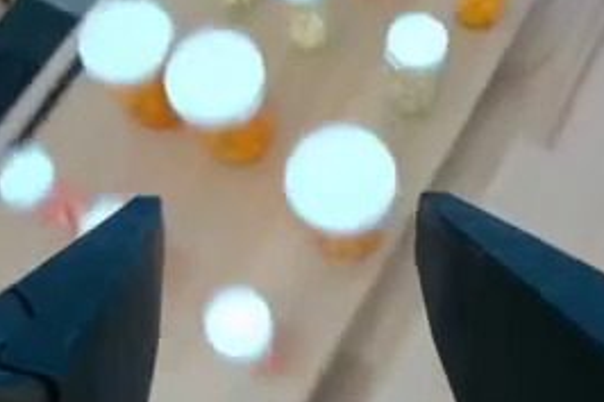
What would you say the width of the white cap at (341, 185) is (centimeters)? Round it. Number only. 4
